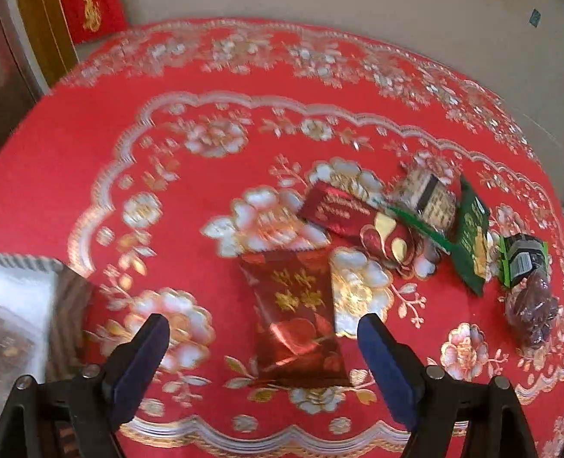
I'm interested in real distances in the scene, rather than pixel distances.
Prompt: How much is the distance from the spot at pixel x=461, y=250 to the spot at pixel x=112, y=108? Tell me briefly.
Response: Around 330 millimeters, point to point.

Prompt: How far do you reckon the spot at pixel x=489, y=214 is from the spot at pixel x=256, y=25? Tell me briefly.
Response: Estimated: 431 millimeters.

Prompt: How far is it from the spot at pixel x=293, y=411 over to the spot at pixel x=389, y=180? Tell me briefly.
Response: 177 millimeters or so.

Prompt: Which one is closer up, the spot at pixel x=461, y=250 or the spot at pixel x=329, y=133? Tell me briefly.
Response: The spot at pixel x=461, y=250 sits closer.

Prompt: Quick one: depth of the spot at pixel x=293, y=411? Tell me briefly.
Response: Its depth is about 114 millimeters.

